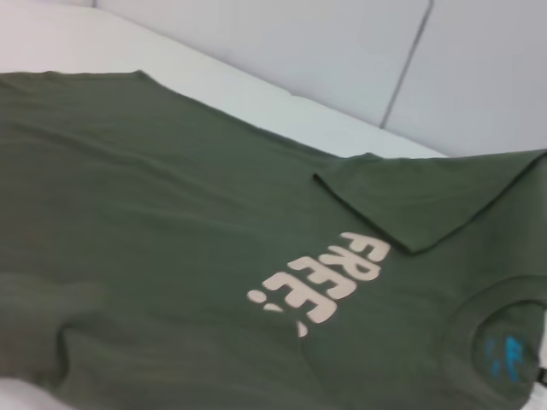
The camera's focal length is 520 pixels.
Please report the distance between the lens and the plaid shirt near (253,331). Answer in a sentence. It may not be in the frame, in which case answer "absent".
absent
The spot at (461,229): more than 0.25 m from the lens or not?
Yes
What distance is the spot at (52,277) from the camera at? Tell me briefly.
Somewhere near 0.335 m.
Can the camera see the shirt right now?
Yes
